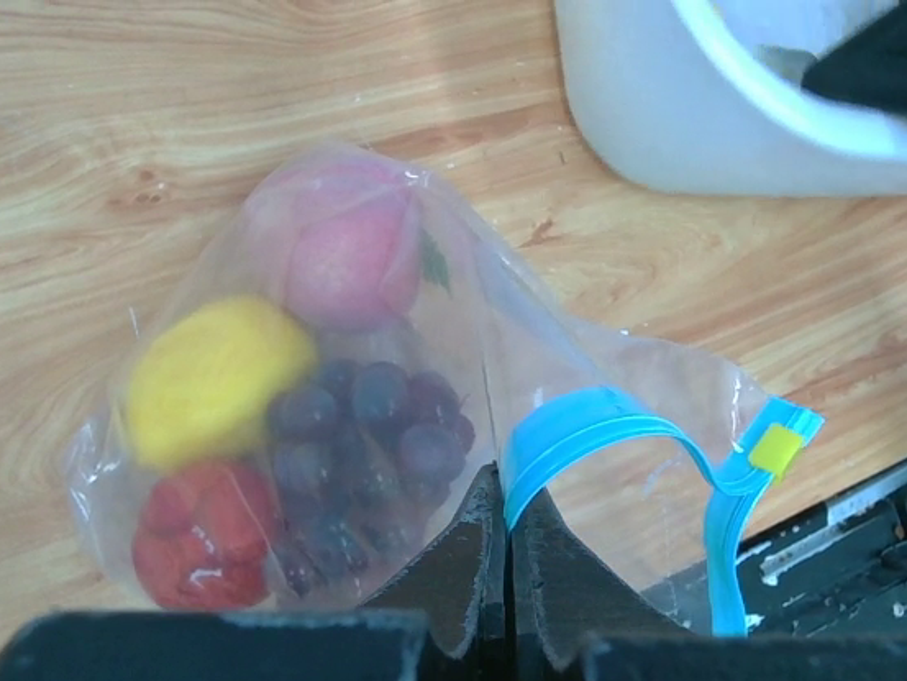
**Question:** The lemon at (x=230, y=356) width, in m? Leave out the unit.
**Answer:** 0.056

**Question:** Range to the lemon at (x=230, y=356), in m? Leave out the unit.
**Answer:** 0.291

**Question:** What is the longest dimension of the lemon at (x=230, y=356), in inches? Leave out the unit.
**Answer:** 3.3

